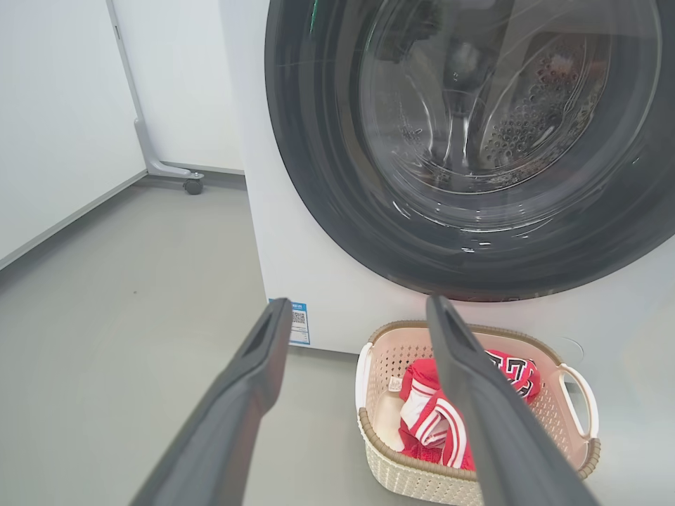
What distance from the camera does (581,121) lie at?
0.356 metres

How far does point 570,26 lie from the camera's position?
309 millimetres

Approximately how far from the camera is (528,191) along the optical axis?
40.8cm

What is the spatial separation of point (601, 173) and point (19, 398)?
2.930 feet

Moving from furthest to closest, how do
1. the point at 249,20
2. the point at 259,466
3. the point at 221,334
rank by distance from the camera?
the point at 221,334 > the point at 259,466 > the point at 249,20

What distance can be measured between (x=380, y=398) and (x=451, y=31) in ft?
1.628

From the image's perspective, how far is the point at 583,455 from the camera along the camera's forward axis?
36.5cm

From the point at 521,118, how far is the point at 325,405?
0.492 m

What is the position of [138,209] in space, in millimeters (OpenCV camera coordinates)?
(-582, -129, 1036)

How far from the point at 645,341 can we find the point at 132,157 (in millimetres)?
1347

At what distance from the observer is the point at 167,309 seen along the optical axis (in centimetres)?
72.1

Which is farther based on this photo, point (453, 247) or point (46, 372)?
point (46, 372)

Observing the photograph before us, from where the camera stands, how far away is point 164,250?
87.8 centimetres

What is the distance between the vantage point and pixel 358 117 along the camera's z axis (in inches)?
15.10

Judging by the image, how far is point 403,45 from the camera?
1.167 feet

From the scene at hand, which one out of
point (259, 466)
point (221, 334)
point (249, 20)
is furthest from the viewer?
point (221, 334)

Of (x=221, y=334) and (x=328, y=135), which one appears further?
(x=221, y=334)

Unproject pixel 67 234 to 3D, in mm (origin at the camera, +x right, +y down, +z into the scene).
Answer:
(-714, -49, 929)

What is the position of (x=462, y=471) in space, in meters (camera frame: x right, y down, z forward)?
(0.125, 0.217, 0.338)

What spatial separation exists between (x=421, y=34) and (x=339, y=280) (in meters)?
0.329

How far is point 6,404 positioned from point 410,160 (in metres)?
0.735

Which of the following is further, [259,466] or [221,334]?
[221,334]

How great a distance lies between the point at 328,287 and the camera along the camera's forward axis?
0.528m
